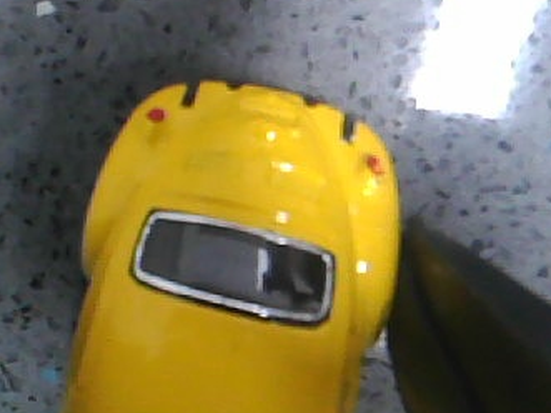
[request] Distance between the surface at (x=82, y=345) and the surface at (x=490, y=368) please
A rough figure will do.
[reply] Looks like 50 mm.
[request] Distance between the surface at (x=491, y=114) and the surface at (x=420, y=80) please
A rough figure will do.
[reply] Looks like 12 mm.
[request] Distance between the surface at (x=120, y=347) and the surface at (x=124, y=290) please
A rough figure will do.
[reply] Looks like 7 mm.
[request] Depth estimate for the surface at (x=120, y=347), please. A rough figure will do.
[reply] Around 105 mm.
